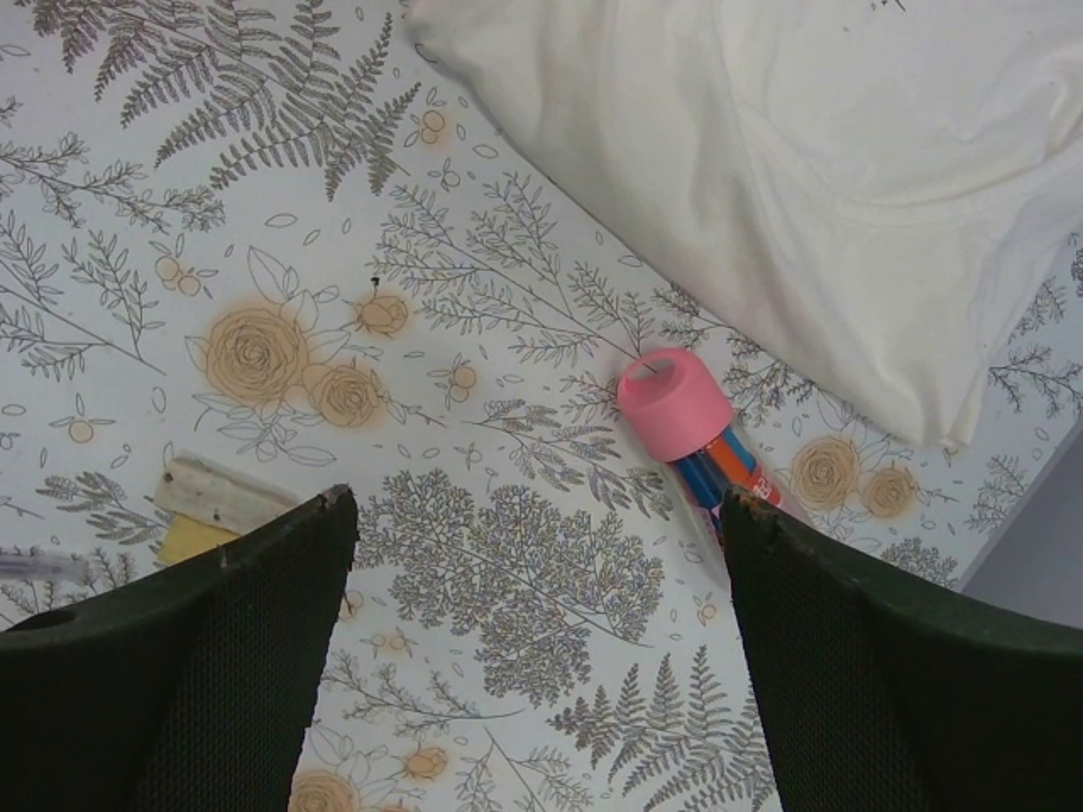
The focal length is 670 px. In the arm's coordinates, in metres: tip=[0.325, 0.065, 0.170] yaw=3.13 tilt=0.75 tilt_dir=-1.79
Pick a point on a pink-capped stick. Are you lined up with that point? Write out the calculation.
Pink-capped stick: at (674, 403)
Where the gripper would land if lowered straight down: (474, 408)
Error right in the picture ≈ 0.079 m
Error up in the picture ≈ 0.006 m
Picture right, in the arm's axes = (cos(yaw), sin(yaw)) = (cos(3.13), sin(3.13)) = (-1.000, 0.012)
Picture up, in the arm's axes = (-sin(yaw), cos(yaw)) = (-0.012, -1.000)
Move = error right × picture right + error up × picture up = 0.079 × (-1.000, 0.012) + 0.006 × (-0.012, -1.000) = (-0.079, -0.005) m
Goal = tip + move = (0.325, 0.065) + (-0.079, -0.005) = (0.246, 0.060) m
Length of the move = √((-0.079)² + (-0.005)²) = 0.079 m
Lined up (within 0.02 m)? 0.079 ≥ 0.02, so no
